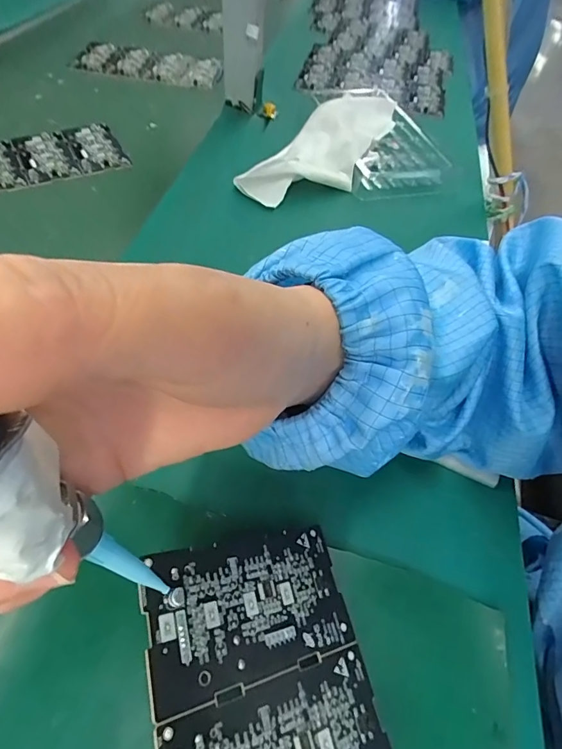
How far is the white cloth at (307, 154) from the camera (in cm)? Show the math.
Endpoints: (267, 207), (391, 100)
Real size ≈ 19.4 cm
Apparent size = √((391 - 267)² + (207 - 100)²) = 164 px
Focal length ≈ 420 px
Distance = focal length × real size / apparent size = 420 × 19.4 / 164 = 49.7 cm
